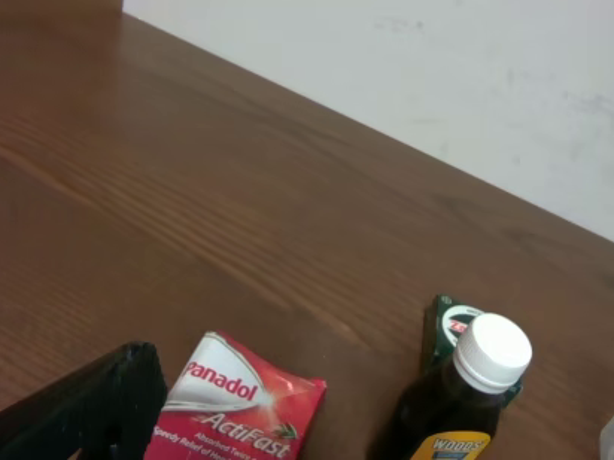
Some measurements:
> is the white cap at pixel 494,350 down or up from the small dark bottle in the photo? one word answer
up
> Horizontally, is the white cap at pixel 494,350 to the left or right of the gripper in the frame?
right
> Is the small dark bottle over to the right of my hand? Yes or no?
yes
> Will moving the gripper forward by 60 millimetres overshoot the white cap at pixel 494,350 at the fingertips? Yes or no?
no
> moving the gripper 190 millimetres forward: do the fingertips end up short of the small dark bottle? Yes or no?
no
